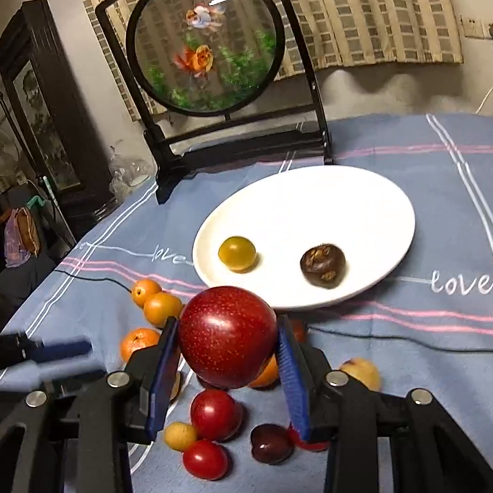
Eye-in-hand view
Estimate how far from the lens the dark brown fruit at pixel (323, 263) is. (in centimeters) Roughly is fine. 26 centimeters.
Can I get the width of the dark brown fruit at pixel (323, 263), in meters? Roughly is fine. 0.04 meters.
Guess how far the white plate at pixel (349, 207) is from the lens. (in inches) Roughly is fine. 13 inches.
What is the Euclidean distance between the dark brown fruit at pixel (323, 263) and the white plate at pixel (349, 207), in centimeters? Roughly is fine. 13 centimeters.
